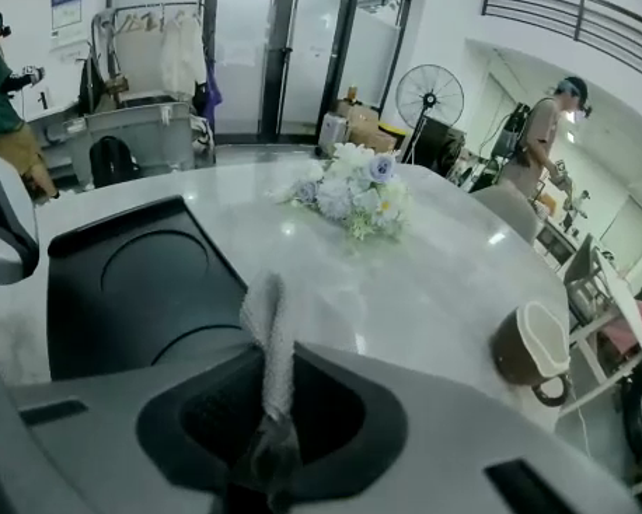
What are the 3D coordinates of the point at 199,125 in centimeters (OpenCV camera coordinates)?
(-104.4, -118.1, 147.1)

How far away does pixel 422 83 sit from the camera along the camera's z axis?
73.15 inches

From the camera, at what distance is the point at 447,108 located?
81.11 inches

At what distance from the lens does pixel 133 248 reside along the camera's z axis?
5.02 inches

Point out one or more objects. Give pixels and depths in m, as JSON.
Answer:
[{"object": "black box", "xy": [133, 282], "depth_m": 0.111}]

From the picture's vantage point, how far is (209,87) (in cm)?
134.6

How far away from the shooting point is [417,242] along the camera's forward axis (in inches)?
13.81

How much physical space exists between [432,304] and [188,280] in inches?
10.83

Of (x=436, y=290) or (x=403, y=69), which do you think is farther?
(x=403, y=69)

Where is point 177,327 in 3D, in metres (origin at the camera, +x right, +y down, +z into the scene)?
(-0.082, 0.043, 0.104)

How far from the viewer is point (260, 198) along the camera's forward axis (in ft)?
1.077

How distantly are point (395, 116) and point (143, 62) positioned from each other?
9.778 ft

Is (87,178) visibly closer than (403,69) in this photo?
Yes

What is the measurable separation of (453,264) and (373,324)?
0.208m

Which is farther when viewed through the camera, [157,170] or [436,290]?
[157,170]

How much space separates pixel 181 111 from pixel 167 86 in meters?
0.504

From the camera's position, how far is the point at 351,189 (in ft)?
0.976

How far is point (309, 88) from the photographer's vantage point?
212.9 cm
